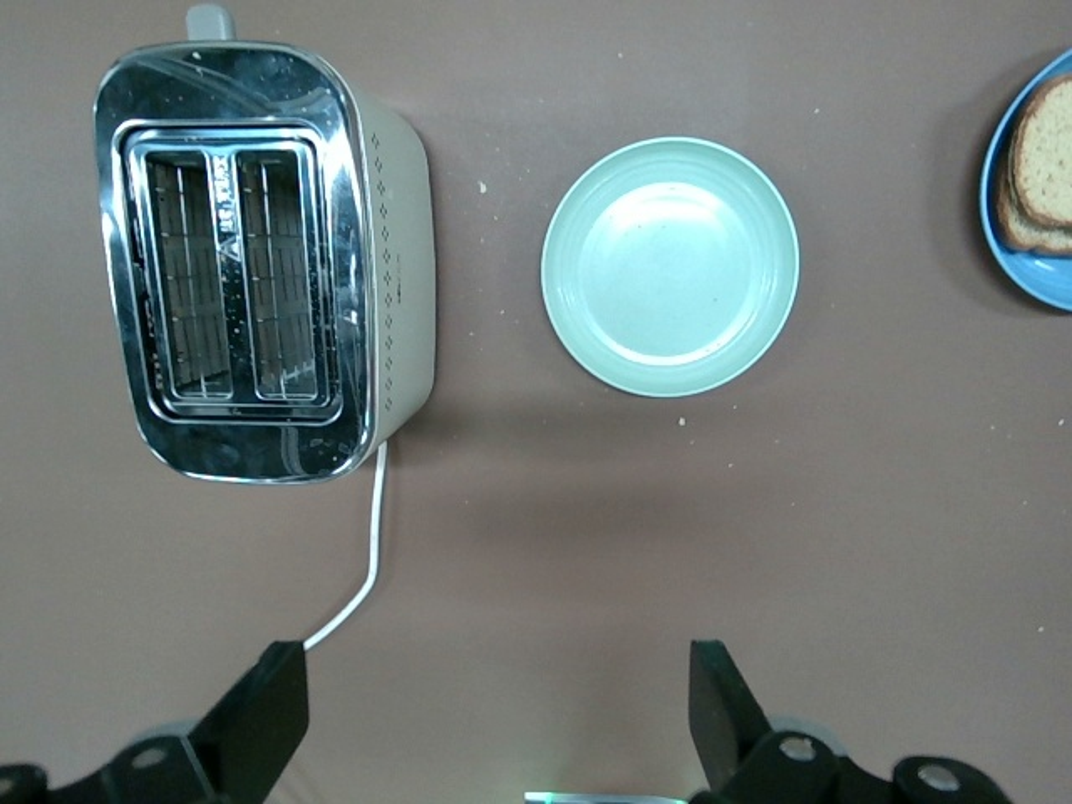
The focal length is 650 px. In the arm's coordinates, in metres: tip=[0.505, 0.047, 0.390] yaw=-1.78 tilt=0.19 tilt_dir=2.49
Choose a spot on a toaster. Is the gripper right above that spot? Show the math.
Toaster: at (252, 285)
Where the gripper would land: (566, 361)
Gap right in the image ≈ -0.174 m
Gap up in the image ≈ 0.080 m
Image right, in the arm's axes = (cos(yaw), sin(yaw)) = (cos(-1.78), sin(-1.78)) = (-0.208, -0.978)
Image up, in the arm's axes = (-sin(yaw), cos(yaw)) = (0.978, -0.208)
Move = gap right × image right + gap up × image up = -0.174 × (-0.208, -0.978) + 0.080 × (0.978, -0.208) = (0.114, 0.154) m
Target = tip + move = (0.505, 0.047) + (0.114, 0.154) = (0.619, 0.201) m
Length of the move = √(0.114² + 0.154²) = 0.192 m
Lined up (within 0.02 m)? 0.192 ≥ 0.02, so no
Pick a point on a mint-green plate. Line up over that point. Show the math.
Mint-green plate: at (670, 265)
Where the gripper would land: (566, 361)
Gap right in the image ≈ 0.084 m
Gap up in the image ≈ 0.079 m
Image right, in the arm's axes = (cos(yaw), sin(yaw)) = (cos(-1.78), sin(-1.78)) = (-0.208, -0.978)
Image up, in the arm's axes = (-sin(yaw), cos(yaw)) = (0.978, -0.208)
Move = gap right × image right + gap up × image up = 0.084 × (-0.208, -0.978) + 0.079 × (0.978, -0.208) = (0.060, -0.099) m
Target = tip + move = (0.505, 0.047) + (0.060, -0.099) = (0.565, -0.052) m
Length of the move = √(0.060² + (-0.099)²) = 0.116 m
Already lined up (within 0.02 m)? 0.116 ≥ 0.02, so no
